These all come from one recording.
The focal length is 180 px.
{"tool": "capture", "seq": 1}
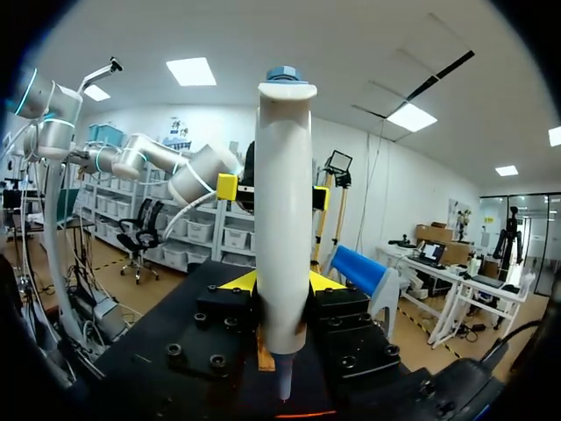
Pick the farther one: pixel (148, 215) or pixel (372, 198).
pixel (372, 198)

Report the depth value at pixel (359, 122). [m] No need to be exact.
~2.6 m

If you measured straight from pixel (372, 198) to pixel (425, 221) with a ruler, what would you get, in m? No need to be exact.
~1.4 m

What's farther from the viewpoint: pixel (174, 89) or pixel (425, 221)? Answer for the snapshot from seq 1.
pixel (425, 221)

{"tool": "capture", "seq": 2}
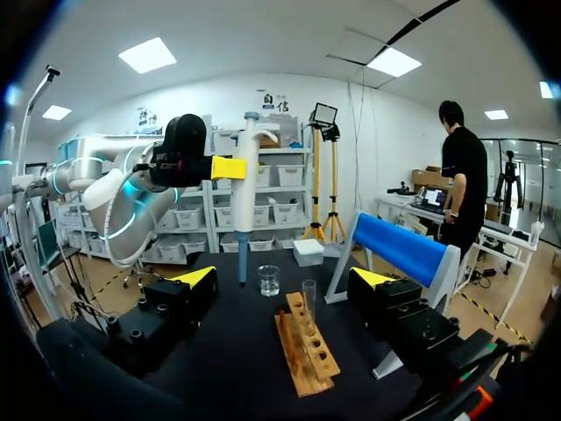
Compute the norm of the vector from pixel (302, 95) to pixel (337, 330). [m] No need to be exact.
~2.8 m

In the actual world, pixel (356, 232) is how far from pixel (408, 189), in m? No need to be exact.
~2.3 m

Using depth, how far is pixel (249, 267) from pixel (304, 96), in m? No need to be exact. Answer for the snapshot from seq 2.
~2.5 m

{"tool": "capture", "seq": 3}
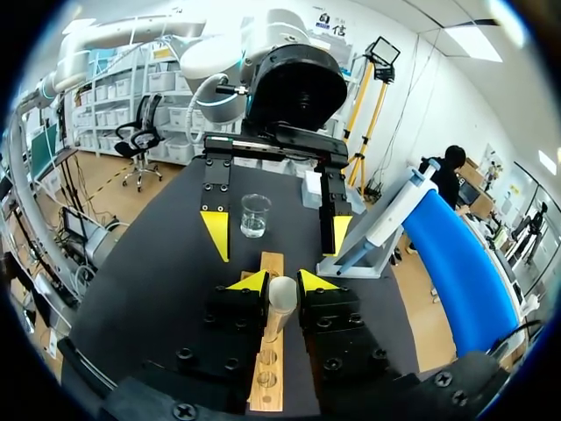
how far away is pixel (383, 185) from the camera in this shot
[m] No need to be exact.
~2.5 m

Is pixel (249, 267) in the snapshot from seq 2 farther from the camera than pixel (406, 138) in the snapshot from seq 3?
nope

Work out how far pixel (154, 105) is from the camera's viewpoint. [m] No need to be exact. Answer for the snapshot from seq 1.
~2.5 m

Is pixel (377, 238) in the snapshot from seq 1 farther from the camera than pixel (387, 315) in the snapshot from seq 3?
yep

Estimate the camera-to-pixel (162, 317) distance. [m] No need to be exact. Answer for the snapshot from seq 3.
~0.2 m

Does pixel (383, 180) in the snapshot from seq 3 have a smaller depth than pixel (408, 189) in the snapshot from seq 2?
nope

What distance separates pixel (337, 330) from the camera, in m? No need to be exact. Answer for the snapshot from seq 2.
~0.4 m

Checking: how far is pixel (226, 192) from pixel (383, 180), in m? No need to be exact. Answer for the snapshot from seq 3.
~2.8 m

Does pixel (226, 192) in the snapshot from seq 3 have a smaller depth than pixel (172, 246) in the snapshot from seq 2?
yep

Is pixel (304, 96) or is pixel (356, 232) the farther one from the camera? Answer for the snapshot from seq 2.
pixel (304, 96)

